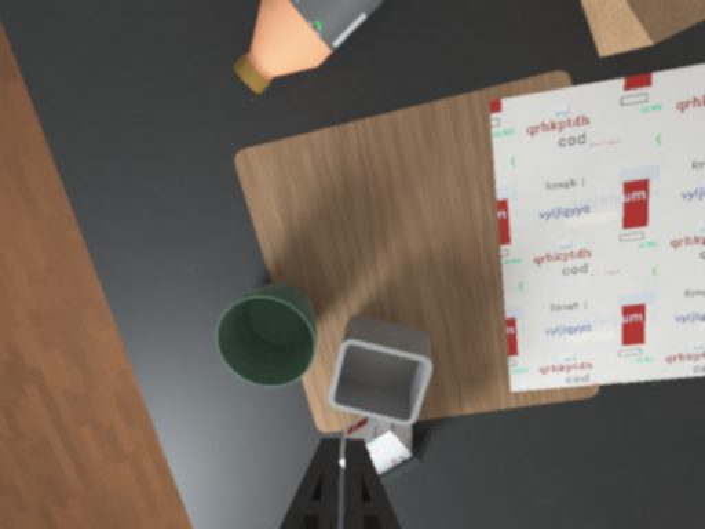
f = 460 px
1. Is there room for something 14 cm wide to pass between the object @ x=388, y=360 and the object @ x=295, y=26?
yes
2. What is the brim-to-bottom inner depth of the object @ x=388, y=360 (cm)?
5 cm
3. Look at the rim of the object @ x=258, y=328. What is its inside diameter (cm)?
9 cm
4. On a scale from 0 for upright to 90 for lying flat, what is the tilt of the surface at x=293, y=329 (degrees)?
90 degrees
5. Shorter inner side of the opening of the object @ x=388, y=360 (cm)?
7 cm
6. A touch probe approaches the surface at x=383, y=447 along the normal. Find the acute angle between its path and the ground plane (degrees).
90 degrees
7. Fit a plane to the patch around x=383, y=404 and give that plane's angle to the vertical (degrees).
0 degrees
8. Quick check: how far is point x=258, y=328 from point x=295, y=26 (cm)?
29 cm
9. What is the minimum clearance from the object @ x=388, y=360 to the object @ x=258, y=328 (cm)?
2 cm
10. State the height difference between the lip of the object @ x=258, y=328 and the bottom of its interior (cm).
6 cm
